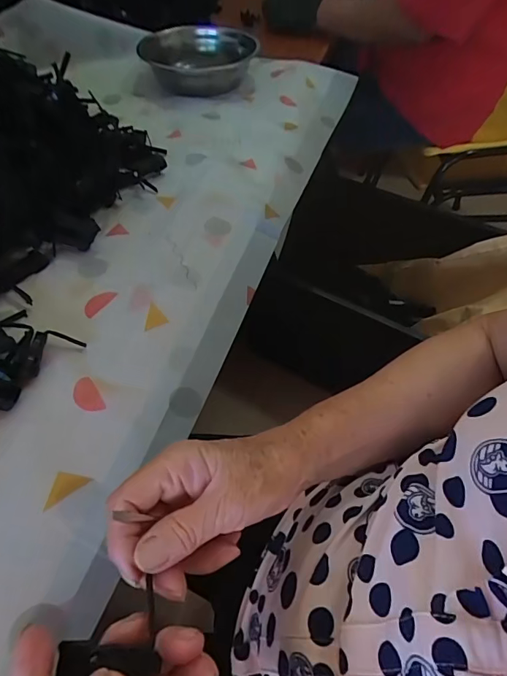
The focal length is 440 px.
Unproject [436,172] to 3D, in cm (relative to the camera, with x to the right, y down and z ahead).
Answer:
(43.1, -39.0, 102.6)

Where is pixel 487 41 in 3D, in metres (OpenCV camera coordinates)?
(0.450, -0.570, 0.838)

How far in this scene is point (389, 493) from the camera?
277 millimetres

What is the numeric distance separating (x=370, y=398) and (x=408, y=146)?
45.62 inches

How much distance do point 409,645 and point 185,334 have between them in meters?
0.295

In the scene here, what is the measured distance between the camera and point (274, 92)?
2.579 ft

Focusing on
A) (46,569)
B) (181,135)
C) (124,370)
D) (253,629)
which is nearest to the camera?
(46,569)

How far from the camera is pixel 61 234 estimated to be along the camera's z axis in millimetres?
482

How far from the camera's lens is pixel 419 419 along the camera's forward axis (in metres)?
0.320

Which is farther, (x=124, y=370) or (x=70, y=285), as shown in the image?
(x=70, y=285)

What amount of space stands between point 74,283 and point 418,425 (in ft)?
1.187

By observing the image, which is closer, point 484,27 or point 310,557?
point 310,557

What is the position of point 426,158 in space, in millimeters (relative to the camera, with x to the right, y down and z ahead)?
(399, -414, 1005)

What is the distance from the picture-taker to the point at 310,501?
1.133 ft

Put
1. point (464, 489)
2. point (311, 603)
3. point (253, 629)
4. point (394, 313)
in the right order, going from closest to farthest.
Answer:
1. point (464, 489)
2. point (311, 603)
3. point (253, 629)
4. point (394, 313)

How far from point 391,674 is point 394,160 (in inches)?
53.30

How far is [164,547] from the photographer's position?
227mm

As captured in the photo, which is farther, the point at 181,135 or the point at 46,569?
the point at 181,135

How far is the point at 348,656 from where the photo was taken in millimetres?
228

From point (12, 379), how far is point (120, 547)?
21.3 cm

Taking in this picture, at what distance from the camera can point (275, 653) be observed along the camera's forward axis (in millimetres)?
271

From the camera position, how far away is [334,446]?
0.970 ft

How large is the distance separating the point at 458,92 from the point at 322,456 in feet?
3.254
